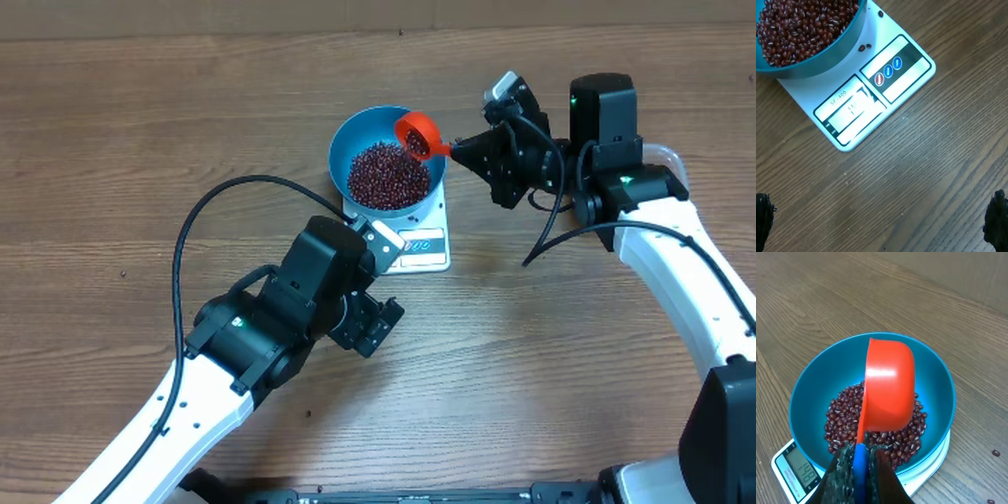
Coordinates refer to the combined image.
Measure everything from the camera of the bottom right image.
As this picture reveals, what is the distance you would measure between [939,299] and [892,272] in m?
0.153

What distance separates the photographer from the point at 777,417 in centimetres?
34.5

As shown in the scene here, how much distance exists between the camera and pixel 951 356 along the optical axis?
372 millimetres

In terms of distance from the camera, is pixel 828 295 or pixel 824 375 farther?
pixel 828 295

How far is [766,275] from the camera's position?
0.621m

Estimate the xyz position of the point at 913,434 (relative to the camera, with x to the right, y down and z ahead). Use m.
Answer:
(0.034, 0.062, 0.253)

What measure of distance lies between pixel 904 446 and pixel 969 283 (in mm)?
336

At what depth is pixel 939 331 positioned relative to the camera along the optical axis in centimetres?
40.8

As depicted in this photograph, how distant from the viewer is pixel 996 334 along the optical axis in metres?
0.388

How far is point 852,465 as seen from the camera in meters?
0.076

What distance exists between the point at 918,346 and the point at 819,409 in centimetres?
13.9

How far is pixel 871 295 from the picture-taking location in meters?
0.498

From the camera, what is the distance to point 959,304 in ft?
1.453

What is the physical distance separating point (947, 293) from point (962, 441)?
30.6 centimetres

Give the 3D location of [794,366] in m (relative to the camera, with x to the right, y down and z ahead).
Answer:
(-0.158, -0.021, 0.402)

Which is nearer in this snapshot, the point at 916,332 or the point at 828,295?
the point at 916,332

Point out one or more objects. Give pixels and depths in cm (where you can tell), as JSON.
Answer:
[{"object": "orange scoop", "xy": [889, 392]}, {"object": "beans", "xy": [848, 416], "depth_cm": 26.8}, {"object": "bowl", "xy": [806, 395], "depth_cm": 25.7}]
